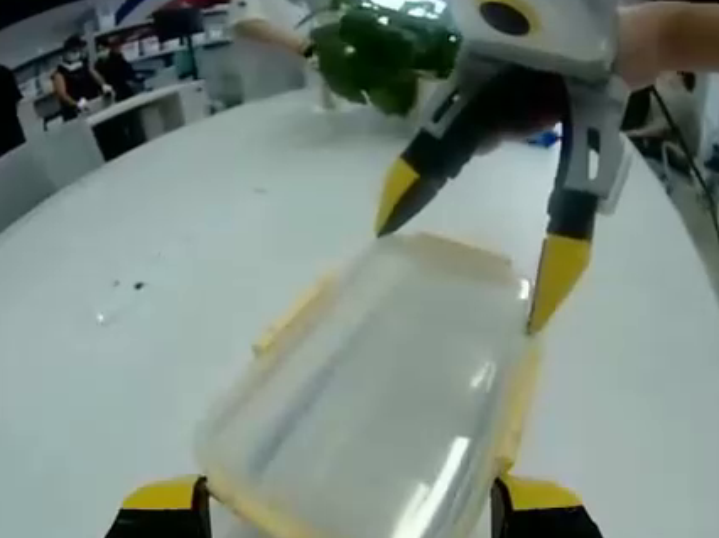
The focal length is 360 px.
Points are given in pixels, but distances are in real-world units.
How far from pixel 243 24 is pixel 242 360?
1381mm

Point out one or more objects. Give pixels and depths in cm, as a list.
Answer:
- green leafy plant (382, 51): 53.6 cm

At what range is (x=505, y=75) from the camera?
0.168 metres

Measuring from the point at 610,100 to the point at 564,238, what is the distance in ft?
0.246

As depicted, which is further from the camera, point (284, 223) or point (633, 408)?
point (284, 223)

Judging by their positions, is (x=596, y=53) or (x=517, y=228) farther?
(x=517, y=228)

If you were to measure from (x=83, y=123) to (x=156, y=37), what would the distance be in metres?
4.157

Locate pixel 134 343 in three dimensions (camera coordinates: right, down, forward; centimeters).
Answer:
(-18.3, 5.5, 24.6)

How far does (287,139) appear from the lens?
0.657 meters

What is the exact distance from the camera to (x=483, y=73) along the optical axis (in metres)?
0.176

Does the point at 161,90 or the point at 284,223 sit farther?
the point at 161,90

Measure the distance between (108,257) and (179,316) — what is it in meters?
0.180

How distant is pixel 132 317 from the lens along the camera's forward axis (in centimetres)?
26.9

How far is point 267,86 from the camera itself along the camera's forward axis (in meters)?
1.344

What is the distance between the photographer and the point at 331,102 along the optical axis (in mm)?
782

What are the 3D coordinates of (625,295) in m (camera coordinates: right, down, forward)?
(0.263, 0.018, 0.284)

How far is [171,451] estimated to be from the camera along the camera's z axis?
0.574 ft

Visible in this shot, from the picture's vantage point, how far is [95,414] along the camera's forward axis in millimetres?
190
